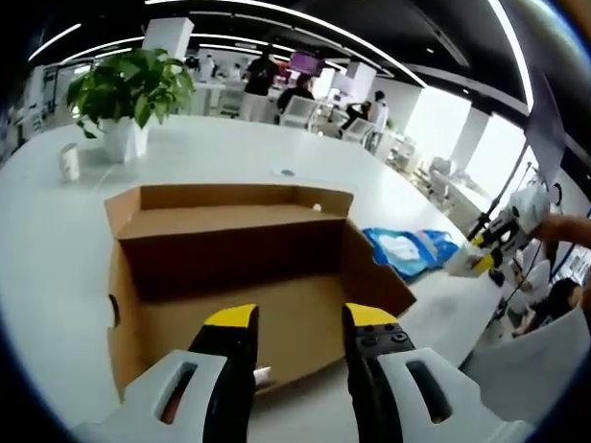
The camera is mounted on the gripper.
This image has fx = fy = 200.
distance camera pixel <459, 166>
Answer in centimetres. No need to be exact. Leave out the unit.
347
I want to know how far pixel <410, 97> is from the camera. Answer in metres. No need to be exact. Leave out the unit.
4.35
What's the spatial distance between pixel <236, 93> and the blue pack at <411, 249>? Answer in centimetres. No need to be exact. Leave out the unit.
315
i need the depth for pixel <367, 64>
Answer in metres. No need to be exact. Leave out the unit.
4.48
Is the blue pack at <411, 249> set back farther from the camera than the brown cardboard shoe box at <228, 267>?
yes
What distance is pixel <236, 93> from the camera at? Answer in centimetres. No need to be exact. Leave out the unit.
253
